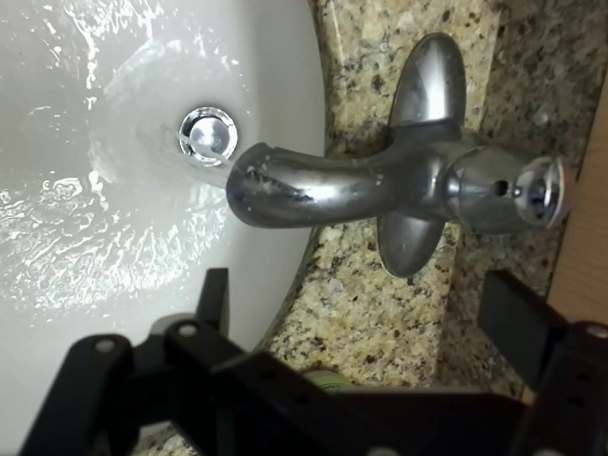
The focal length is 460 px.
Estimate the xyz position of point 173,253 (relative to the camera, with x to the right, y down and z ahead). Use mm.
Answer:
(-119, 23, 413)

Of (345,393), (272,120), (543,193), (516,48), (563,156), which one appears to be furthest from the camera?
(272,120)

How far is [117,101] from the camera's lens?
0.371m

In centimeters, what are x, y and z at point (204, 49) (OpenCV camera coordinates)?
(-8.2, -14.8, 38.1)

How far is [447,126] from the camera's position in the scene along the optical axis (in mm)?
291

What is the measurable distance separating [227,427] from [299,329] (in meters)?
0.235

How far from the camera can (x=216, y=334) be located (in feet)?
0.370

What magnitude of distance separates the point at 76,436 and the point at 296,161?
0.158 m

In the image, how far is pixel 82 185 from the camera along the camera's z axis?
372 millimetres

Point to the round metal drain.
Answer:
(208, 136)

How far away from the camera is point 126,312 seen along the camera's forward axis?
0.395 metres

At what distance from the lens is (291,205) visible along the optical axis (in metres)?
0.215

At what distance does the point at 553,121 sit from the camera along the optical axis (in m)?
0.277

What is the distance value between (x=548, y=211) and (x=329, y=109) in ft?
0.554

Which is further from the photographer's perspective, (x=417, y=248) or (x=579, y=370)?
(x=417, y=248)

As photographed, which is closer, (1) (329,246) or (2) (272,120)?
(1) (329,246)

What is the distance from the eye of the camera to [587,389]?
0.302ft

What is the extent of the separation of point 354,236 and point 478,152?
0.102 meters
